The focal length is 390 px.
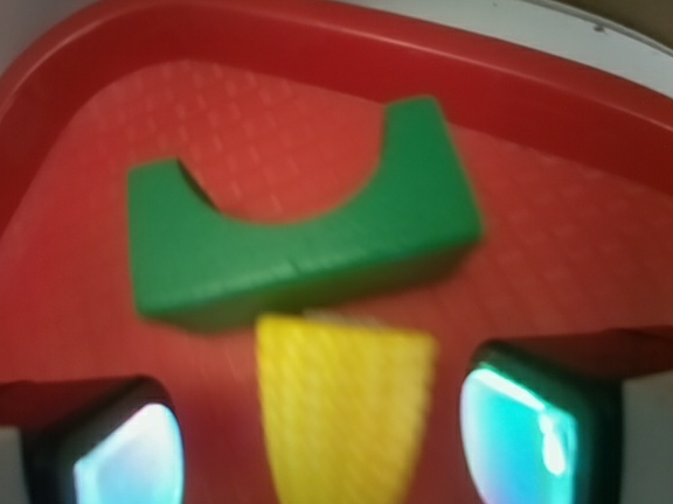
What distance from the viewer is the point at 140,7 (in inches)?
4.22

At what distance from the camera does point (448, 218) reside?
0.230 feet

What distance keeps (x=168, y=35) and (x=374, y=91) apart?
0.215 ft

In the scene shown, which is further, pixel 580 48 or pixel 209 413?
pixel 580 48

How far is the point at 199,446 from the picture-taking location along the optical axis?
0.088 m

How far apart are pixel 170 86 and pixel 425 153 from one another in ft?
0.287

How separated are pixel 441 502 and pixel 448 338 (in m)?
0.037

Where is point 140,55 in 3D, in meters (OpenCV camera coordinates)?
(-0.062, -0.062, 0.117)

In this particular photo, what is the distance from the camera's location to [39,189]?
0.110m

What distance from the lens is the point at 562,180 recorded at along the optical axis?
103mm

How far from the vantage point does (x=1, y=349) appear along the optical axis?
0.317 ft

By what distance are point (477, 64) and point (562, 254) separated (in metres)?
0.052

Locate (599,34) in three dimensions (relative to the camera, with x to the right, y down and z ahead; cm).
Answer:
(9.1, -7.5, 12.7)

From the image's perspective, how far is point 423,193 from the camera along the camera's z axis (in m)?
0.072

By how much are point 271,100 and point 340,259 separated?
67mm

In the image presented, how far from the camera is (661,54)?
0.124 meters

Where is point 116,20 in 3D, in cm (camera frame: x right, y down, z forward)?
(-6.5, -6.9, 10.8)

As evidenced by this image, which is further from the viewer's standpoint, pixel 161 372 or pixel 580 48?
pixel 580 48

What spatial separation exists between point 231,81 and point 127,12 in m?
0.036

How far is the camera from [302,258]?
2.74 inches
